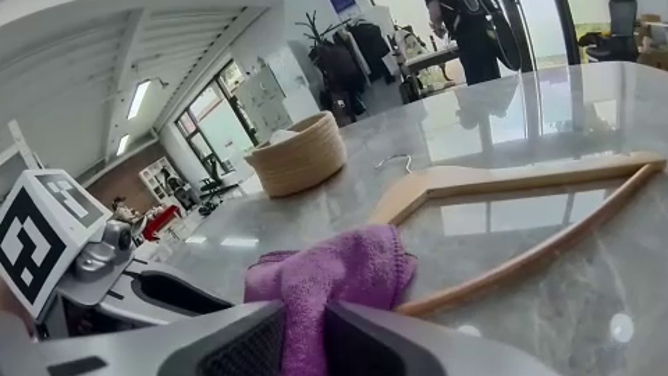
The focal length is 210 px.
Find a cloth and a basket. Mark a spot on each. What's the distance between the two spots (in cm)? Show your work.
Cloth: at (322, 290), depth ≈ 10.2 cm
Basket: at (298, 156), depth ≈ 31.7 cm
Gap in the image plane ≈ 11.3 cm
Depth gap = 31.7 − 10.2 = 21.5 cm
Straight-line distance = √(gap in the image plane² + depth gap²) = √(11.3² + 21.5²) = 24.3 cm
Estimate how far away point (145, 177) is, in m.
4.982
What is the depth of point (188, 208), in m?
5.736
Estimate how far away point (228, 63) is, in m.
3.742
